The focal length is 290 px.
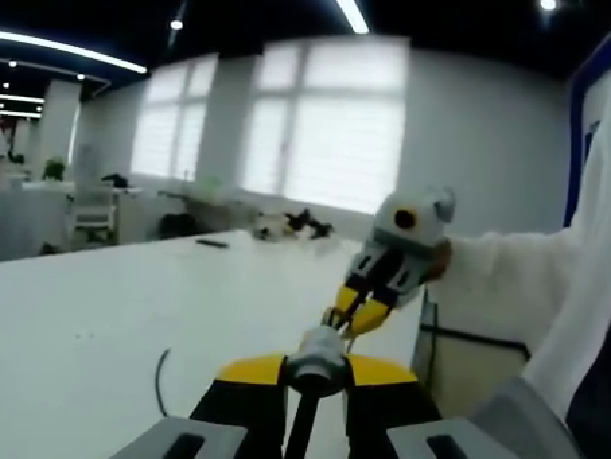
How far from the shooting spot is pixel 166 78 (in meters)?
3.344

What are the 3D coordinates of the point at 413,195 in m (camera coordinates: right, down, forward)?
(0.116, -0.036, 0.288)

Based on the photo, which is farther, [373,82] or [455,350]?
[373,82]

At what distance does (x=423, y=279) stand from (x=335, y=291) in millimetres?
771

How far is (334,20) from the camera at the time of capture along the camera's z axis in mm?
2368

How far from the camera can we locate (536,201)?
1817 millimetres

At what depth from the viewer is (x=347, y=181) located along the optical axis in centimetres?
252.6

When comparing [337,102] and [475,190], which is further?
[337,102]

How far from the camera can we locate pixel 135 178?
3693mm

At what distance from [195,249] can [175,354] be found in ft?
2.689

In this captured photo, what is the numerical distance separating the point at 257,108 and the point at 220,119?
51.8 centimetres

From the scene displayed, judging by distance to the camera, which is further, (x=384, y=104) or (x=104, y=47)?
(x=104, y=47)

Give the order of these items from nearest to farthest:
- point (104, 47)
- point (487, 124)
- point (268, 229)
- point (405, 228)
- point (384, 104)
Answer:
point (405, 228) → point (268, 229) → point (487, 124) → point (384, 104) → point (104, 47)

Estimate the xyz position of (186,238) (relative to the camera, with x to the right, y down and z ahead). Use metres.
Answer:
(-0.630, 0.050, 1.415)

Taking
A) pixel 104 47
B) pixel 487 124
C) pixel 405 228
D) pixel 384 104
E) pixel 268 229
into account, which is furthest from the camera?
pixel 104 47

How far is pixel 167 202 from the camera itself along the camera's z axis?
1.753 meters

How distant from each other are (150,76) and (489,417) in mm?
4925

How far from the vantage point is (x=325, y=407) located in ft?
1.417

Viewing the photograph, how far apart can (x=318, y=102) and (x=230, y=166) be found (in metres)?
1.166

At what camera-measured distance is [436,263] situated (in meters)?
0.313

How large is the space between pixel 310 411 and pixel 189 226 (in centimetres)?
171.5

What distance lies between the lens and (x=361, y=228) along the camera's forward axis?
2.521 m

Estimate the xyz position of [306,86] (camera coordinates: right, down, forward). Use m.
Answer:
(-0.001, -1.417, 2.582)
